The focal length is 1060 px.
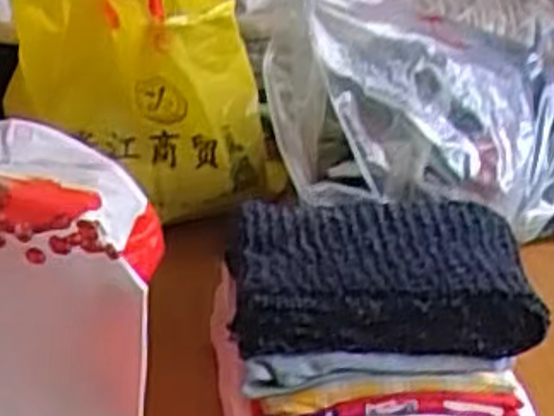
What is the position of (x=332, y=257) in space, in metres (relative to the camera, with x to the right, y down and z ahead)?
(0.052, 0.047, 1.001)

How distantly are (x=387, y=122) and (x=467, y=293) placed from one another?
0.228m

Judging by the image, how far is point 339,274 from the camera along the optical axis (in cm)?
97.8

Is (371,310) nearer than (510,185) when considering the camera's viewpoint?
Yes

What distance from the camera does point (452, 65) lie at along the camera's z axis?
45.80 inches

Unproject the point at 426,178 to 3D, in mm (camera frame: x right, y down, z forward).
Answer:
(160, -31, 1142)

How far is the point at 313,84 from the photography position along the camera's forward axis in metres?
1.174

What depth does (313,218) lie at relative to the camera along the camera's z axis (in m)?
1.084

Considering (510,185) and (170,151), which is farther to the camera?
(170,151)

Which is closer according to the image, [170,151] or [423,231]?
[423,231]

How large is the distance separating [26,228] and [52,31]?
473 mm

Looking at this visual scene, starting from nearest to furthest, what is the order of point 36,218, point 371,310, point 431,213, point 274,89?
point 36,218 → point 371,310 → point 431,213 → point 274,89

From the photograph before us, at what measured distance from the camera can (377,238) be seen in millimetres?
1039

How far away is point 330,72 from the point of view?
1.093m

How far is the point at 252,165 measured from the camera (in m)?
1.328

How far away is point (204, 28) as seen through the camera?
3.984ft

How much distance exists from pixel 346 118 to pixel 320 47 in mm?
85

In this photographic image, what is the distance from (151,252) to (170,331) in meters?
0.094

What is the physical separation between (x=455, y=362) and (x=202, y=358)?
27.0cm

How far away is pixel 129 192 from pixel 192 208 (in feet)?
1.009

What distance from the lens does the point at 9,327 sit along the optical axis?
899mm

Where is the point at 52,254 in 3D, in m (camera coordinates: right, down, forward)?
(-0.187, 0.038, 0.875)

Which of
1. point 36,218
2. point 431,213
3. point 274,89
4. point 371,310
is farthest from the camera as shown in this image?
point 274,89
